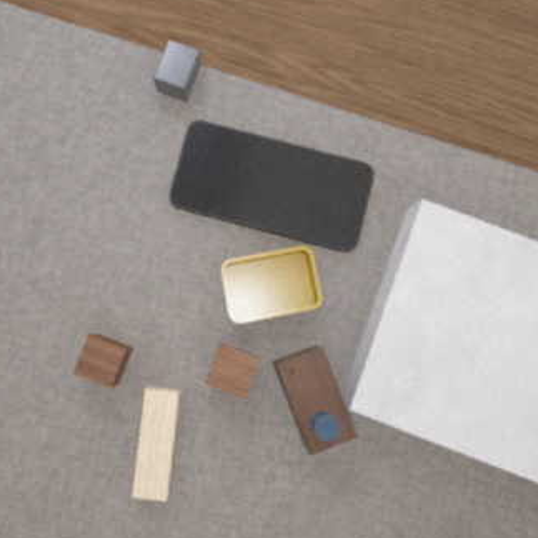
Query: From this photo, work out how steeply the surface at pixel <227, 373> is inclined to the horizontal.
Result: 0°
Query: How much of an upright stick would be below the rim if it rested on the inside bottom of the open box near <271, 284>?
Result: 1.8 centimetres
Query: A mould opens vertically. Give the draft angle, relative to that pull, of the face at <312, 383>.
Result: 90°
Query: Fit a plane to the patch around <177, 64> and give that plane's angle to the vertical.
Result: 90°
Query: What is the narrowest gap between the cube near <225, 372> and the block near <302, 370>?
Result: 1.2 centimetres
